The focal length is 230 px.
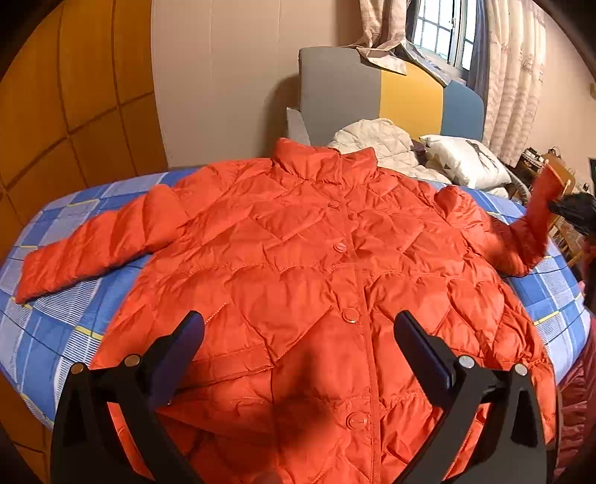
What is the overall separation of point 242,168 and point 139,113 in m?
1.156

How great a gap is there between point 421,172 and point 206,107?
4.130ft

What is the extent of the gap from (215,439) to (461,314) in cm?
27.2

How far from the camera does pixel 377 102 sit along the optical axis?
88.0cm

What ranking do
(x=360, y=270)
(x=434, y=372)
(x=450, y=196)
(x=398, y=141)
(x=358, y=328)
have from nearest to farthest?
1. (x=434, y=372)
2. (x=358, y=328)
3. (x=360, y=270)
4. (x=450, y=196)
5. (x=398, y=141)

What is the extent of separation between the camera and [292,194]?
35.5cm

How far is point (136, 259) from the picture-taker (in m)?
0.268

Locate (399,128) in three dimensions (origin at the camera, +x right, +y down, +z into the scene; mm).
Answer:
(474, -568, 871)

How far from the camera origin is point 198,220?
0.979 feet

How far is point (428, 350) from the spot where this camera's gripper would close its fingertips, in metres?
0.077

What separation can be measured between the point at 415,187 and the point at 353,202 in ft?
0.499

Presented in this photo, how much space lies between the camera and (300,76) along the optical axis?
2.715ft

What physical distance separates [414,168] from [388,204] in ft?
2.141

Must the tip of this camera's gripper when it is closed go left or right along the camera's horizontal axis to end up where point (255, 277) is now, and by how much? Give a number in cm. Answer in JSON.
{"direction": "left", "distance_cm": 4.1}

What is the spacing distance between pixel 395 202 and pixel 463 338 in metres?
0.246

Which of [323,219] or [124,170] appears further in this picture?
[124,170]

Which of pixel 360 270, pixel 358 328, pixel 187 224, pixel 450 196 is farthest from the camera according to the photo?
pixel 450 196

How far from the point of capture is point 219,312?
0.204m

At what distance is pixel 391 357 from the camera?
181mm

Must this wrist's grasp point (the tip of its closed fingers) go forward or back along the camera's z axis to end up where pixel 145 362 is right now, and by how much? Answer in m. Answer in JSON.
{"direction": "back", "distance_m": 0.067}

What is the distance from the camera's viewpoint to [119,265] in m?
0.255

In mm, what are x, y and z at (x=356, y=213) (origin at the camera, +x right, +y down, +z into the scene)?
(90, -58, 335)

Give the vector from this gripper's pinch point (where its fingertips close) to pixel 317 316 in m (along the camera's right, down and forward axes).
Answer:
(0.020, 0.023, 0.073)

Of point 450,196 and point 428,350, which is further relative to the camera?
point 450,196

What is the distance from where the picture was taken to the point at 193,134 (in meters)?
1.271

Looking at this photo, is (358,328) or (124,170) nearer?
(358,328)

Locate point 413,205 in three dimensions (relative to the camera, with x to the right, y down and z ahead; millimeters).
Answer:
(202, -81, 355)
